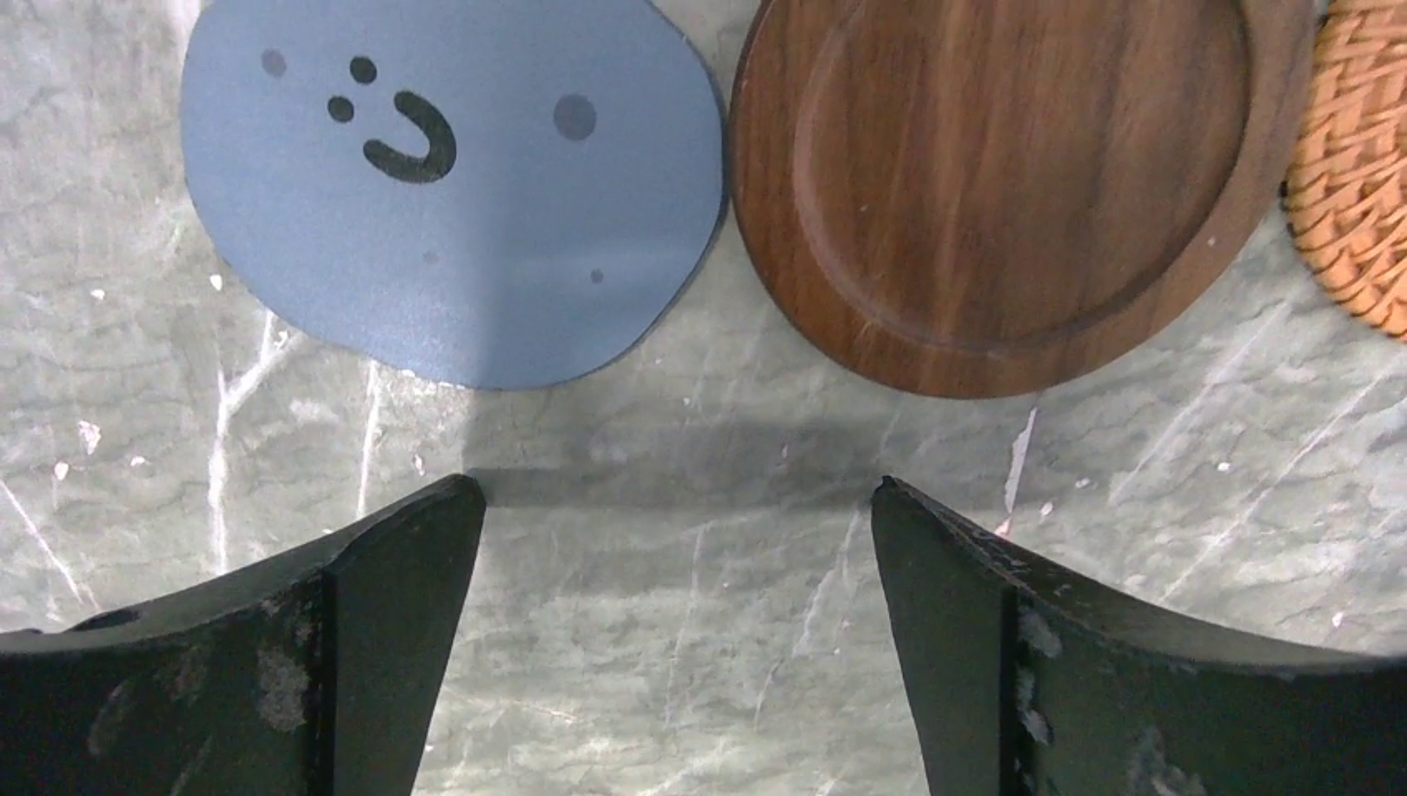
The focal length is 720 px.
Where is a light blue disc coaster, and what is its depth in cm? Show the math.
Pixel: (457, 150)
Endpoints: (191, 194), (722, 194)
Size in pixels = 722 - 191 = 531 px
True size ≈ 9.1 cm
Depth = focal length · true size / size in pixels = 720 · 9.1 / 531 = 12.3 cm
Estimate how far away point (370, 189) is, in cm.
12.2
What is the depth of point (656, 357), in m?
0.138
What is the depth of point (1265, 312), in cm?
13.2
